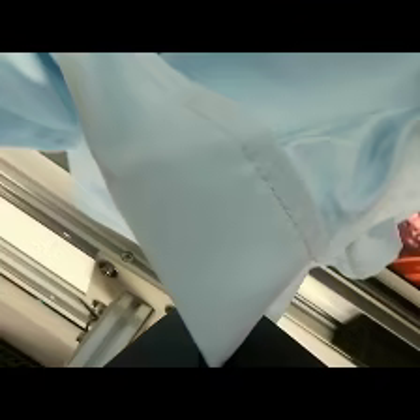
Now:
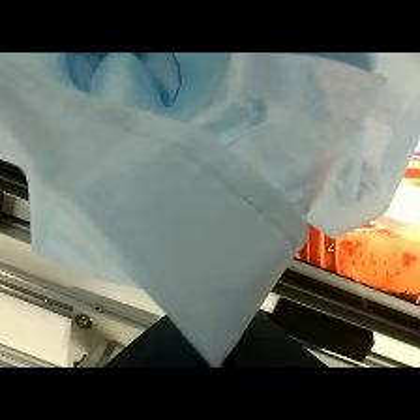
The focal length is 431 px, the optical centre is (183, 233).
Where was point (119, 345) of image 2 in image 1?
[145, 304]
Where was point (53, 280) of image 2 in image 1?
[78, 214]
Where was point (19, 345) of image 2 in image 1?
[37, 263]
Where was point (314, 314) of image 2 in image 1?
[402, 346]
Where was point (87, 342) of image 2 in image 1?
[110, 288]
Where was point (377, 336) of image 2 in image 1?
out of view
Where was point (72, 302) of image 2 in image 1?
[98, 245]
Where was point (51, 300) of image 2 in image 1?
[74, 235]
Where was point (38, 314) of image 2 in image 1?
[58, 243]
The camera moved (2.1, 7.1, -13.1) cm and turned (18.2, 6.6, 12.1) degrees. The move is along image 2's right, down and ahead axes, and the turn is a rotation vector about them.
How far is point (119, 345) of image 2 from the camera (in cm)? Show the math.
Match in image 1: (145, 304)
Lens distortion: small
Without the rotation = (145, 304) rotated by (-18.2, -6.6, -12.1) degrees = (121, 473)
Parallax in y = 473 - 345 = 128 px
Pixels from centre = 473 - 233 = 240 px
Depth = (focal length * move down - pixels from centre * move ahead) / parallax = (431 * 7.1 - 240 * (-13.1)) / 128 = (3060.1 - (-3144)) / 128 = 6204.1 / 128 = 48.5 cm
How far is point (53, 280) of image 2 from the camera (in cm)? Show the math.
Match in image 1: (78, 214)
Lens distortion: small
Without the rotation = (78, 214) rotated by (-18.2, -6.6, -12.1) degrees = (31, 386)
Parallax in y = 386 - 280 = 106 px
Pixels from centre = 386 - 233 = 153 px
Depth = (focal length * move down - pixels from centre * move ahead) / parallax = (431 * 7.1 - 153 * (-13.1)) / 106 = (3060.1 - (-2004.3)) / 106 = 5064.4 / 106 = 47.8 cm
